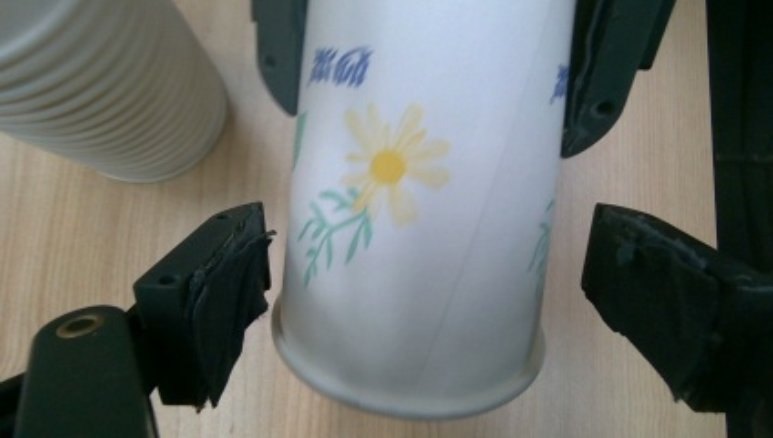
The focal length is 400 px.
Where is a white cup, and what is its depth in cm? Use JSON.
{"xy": [436, 77], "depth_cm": 5.7}
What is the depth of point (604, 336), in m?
0.18
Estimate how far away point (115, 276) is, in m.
0.17
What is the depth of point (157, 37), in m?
0.12
